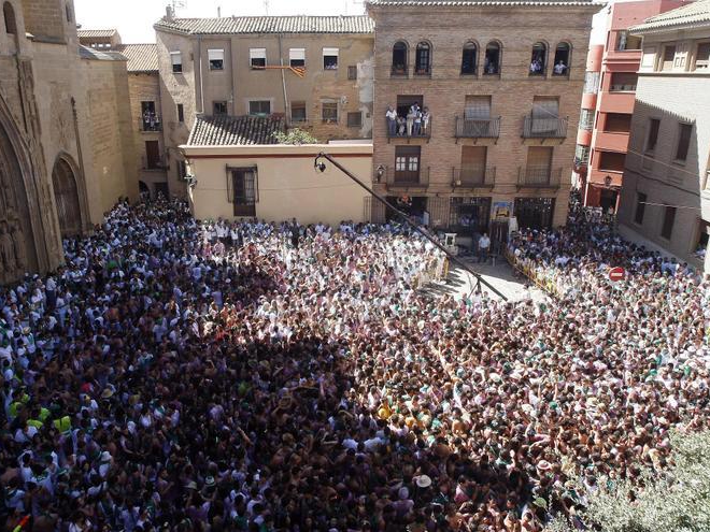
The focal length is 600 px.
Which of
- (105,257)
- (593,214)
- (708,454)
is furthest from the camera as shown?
(593,214)

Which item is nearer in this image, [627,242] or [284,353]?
[284,353]

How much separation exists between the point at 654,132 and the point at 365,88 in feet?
43.0

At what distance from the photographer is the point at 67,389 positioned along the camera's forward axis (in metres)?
11.2

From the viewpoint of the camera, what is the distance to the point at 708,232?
21.6 metres

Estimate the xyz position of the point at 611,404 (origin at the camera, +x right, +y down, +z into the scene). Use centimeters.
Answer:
(480, 261, 1164)

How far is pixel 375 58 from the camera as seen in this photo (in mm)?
24531

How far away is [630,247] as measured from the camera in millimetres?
22312

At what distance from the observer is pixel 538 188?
85.3 feet

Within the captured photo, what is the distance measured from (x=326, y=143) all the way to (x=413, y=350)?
49.3 ft

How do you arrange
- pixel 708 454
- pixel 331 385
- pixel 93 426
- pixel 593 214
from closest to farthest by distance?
pixel 708 454 → pixel 93 426 → pixel 331 385 → pixel 593 214

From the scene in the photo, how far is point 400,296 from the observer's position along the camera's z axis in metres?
17.2

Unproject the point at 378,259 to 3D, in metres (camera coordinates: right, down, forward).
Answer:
(0.74, -0.21, 19.95)

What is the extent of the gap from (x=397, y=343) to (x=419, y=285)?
262 inches

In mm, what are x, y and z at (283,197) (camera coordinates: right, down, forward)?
(-3072, -2939, 25290)

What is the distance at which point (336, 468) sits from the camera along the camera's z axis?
9849 millimetres

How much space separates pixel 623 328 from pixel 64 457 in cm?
1282

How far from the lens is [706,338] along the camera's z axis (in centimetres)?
1476

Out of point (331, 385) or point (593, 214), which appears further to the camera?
point (593, 214)

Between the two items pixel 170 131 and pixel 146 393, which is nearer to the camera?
pixel 146 393

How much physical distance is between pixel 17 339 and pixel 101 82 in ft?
58.4

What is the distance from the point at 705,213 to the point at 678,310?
6934mm

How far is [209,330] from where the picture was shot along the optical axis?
46.9 feet
